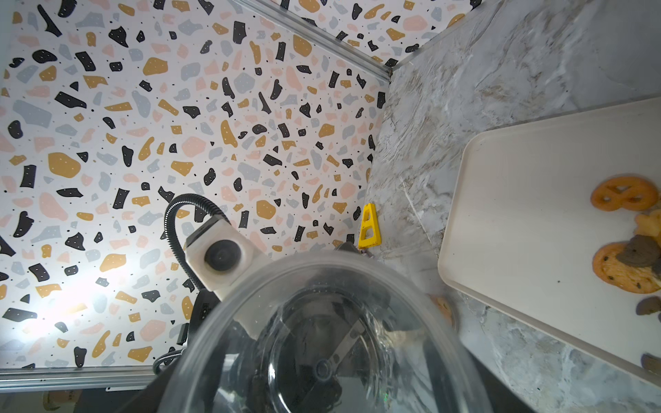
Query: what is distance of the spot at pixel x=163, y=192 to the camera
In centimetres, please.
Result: 64.8
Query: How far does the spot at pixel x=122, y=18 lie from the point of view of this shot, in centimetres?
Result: 58.0
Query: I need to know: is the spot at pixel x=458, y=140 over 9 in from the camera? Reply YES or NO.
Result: YES
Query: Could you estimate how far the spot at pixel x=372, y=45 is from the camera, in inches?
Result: 28.9
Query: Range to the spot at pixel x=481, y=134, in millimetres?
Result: 424
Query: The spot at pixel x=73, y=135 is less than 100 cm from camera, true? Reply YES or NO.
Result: YES
